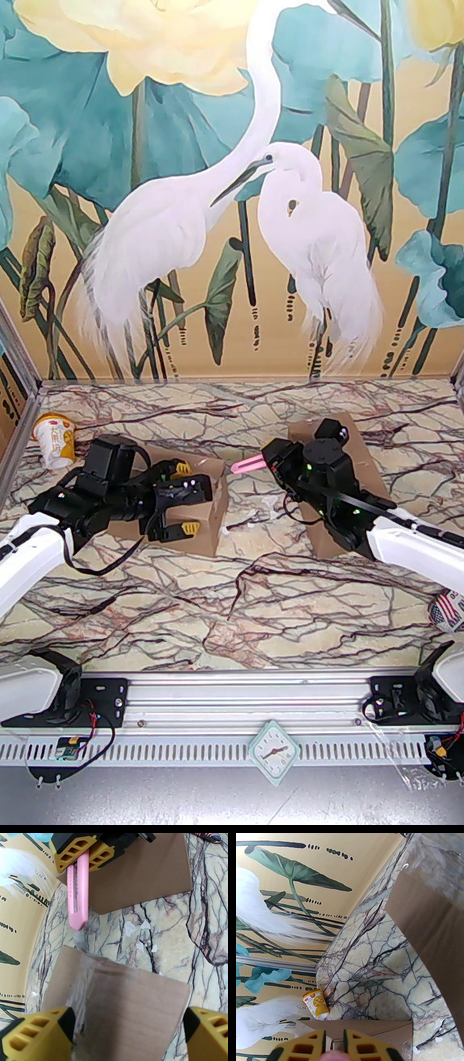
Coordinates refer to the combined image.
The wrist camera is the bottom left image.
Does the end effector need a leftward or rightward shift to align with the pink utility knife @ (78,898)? left
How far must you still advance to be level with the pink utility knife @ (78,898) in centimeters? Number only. 7.5
